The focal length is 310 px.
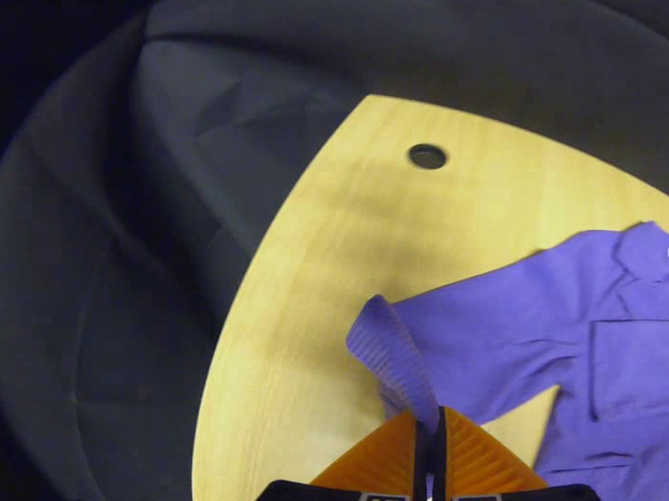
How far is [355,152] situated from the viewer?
0.41 metres

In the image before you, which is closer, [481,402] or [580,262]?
[481,402]

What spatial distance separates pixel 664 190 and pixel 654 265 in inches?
9.68

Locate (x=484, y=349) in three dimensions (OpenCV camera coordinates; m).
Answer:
(0.142, 0.108, 0.251)

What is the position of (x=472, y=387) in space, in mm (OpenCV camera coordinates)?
(123, 145, 235)

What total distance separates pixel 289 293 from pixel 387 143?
0.27m

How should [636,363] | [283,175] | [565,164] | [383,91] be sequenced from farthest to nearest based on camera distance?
[283,175]
[383,91]
[565,164]
[636,363]

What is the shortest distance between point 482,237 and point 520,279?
0.07 m

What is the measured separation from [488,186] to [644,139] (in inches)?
12.04

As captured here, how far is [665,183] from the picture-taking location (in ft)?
0.97

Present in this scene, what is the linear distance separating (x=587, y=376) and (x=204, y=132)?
79.8cm

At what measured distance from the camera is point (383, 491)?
0.190 ft

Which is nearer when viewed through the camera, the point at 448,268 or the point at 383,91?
the point at 448,268

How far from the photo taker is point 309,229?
34.9 centimetres

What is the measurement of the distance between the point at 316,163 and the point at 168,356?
0.56 m

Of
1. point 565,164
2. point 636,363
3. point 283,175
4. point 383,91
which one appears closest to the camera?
point 636,363

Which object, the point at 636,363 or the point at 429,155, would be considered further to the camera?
the point at 429,155

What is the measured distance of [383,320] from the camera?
0.14 metres

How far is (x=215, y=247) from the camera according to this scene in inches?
31.75

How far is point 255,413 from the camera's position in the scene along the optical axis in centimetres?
25.3

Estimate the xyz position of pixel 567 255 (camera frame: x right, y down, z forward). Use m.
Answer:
(0.273, -0.003, 0.285)

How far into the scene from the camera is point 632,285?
250 millimetres

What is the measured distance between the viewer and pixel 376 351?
0.14m
